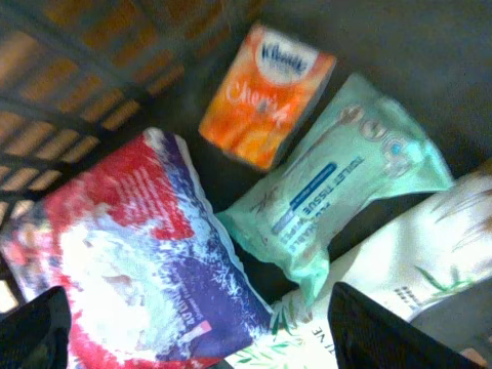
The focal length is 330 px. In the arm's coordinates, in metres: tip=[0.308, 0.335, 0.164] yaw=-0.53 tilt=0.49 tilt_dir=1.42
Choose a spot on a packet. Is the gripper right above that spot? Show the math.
Packet: at (268, 95)
Where the gripper would land: (233, 243)
Error right in the image ≈ 0.019 m
Error up in the image ≈ 0.086 m
Image right, in the arm's axes = (cos(yaw), sin(yaw)) = (cos(-0.53), sin(-0.53)) = (0.863, -0.506)
Image up, in the arm's axes = (-sin(yaw), cos(yaw)) = (0.506, 0.863)
Move = error right × image right + error up × image up = 0.019 × (0.863, -0.506) + 0.086 × (0.506, 0.863) = (0.060, 0.065) m
New position = tip + move = (0.308, 0.335) + (0.060, 0.065) = (0.368, 0.400) m
Distance to move = √(0.060² + 0.065²) = 0.088 m
Lined up (within 0.02 m)? 0.088 ≥ 0.02, so no
